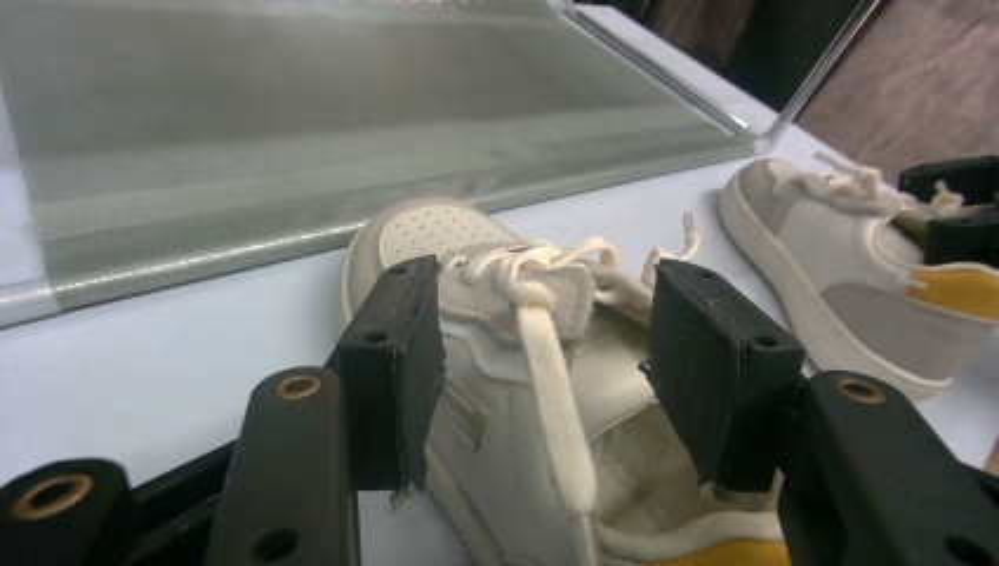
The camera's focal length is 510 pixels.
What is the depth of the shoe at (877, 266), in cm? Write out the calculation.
Actual size ≈ 10.6 cm
Endpoints: (817, 176), (951, 378)
Apparent size = sqrt((951 - 817)^2 + (378 - 176)^2) = 242 px
Depth = focal length * actual size / apparent size = 510 * 10.6 / 242 = 22.3 cm
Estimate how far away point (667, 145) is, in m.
0.35
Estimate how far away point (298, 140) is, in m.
0.24
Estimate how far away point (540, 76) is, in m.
0.38
